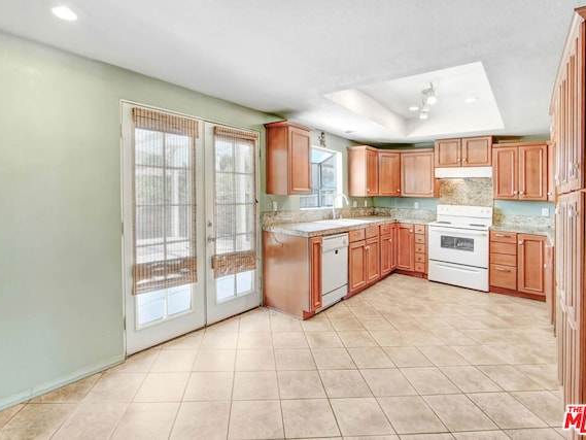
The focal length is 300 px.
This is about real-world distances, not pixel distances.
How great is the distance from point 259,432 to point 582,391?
1602 mm

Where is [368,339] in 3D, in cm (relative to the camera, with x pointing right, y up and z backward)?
(73, -117, -299)

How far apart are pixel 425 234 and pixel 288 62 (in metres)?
3.84

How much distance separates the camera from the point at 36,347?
6.74ft

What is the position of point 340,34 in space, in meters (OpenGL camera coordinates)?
(0.31, 1.21, -1.98)

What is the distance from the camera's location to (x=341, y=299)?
4091 mm

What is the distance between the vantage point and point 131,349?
8.49 ft

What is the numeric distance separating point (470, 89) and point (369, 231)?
2.25 m

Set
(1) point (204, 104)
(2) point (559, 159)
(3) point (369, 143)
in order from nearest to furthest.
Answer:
1. (2) point (559, 159)
2. (1) point (204, 104)
3. (3) point (369, 143)

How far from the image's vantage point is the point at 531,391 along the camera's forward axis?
86.4 inches

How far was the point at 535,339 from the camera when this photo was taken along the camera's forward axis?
3.01 m

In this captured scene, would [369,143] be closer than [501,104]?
No

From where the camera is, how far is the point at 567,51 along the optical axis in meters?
1.67

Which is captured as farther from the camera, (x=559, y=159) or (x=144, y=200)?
(x=144, y=200)

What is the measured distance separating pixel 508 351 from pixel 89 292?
141 inches

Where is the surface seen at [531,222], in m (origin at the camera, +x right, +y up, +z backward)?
(3.66, -0.03, -4.77)

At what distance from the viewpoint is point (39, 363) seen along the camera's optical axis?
6.79 ft

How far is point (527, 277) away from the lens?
13.9ft

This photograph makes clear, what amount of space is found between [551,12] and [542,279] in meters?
3.63

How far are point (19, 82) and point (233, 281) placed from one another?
2514 mm

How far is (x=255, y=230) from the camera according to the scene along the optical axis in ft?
12.2

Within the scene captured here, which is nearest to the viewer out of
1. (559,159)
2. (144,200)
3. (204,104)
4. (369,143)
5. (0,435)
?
(0,435)
